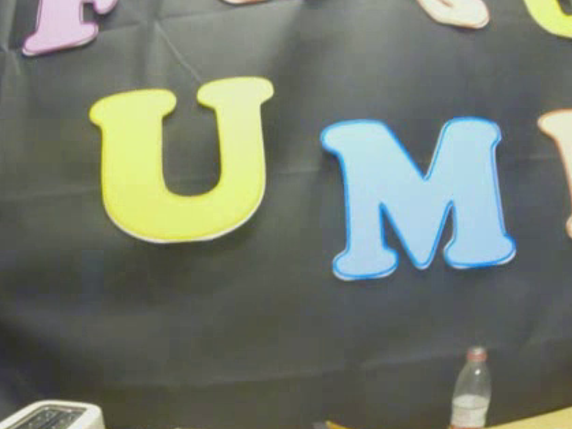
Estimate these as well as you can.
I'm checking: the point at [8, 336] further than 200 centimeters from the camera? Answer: No
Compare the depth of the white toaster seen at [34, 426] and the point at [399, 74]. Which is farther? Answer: The point at [399, 74]
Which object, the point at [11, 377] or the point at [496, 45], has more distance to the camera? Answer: The point at [496, 45]
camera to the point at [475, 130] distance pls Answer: 81.8 centimeters
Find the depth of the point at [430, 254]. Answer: 77.5 centimeters
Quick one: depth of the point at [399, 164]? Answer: 80.0 centimeters
